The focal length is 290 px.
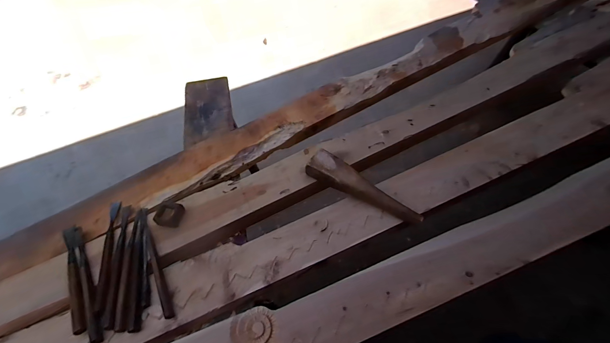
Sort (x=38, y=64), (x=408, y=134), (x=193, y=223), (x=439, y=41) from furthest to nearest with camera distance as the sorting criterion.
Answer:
(x=38, y=64) > (x=439, y=41) > (x=408, y=134) > (x=193, y=223)

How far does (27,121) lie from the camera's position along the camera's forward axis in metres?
1.72

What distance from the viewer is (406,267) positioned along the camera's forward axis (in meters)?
0.57

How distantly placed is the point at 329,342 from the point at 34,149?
77.82 inches

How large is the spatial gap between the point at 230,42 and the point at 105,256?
6.791 ft

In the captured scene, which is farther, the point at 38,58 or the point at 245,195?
the point at 38,58

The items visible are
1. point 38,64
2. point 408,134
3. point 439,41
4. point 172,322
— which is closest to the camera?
point 172,322

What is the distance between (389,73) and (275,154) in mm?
855

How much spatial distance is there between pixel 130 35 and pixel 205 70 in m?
0.78

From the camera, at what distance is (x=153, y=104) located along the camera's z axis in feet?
6.43

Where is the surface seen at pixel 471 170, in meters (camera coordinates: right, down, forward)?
(0.428, -0.003, 0.745)

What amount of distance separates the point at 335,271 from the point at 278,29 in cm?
198.2

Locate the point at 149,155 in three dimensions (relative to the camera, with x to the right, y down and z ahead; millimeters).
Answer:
(-876, -92, 1630)

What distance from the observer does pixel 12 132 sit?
5.461ft

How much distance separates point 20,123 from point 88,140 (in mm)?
578

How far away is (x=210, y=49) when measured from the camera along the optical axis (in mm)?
2268

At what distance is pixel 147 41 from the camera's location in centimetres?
233.6

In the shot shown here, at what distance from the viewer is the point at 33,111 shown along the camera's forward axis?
1769mm

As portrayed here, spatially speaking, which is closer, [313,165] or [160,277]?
[160,277]

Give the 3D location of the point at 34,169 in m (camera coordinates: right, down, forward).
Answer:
(-1.389, -0.008, 1.480)

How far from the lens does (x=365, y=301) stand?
0.53 m

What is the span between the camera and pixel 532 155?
76.1 cm

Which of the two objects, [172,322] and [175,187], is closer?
[172,322]
